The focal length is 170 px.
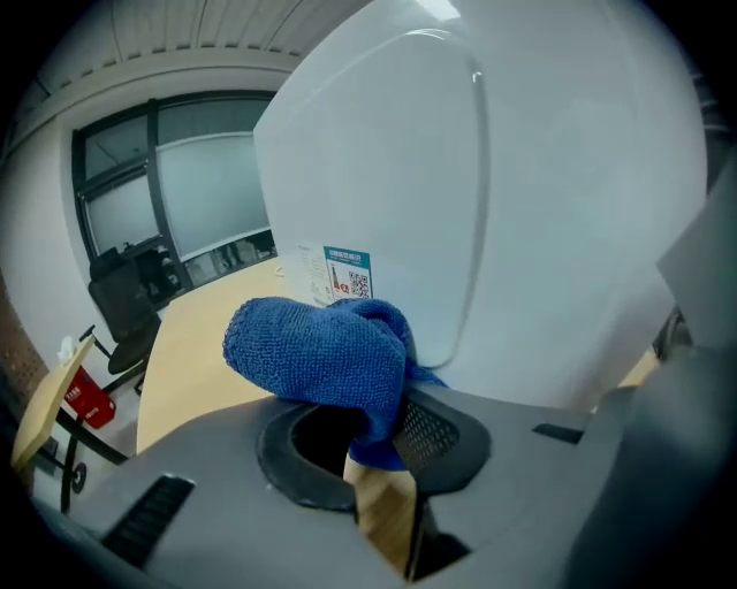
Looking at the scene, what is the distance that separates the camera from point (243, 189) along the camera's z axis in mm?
1590

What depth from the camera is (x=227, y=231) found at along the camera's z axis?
1.612 meters

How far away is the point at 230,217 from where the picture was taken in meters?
1.596

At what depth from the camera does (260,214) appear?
6.062 feet

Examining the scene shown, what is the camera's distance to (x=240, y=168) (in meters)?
1.468

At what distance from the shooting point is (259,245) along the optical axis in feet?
6.506

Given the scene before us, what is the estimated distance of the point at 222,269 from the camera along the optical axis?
1722mm

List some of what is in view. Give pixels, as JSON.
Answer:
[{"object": "blue cloth", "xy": [323, 344]}, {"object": "microwave", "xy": [554, 194]}]

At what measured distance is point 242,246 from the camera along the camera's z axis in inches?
71.72
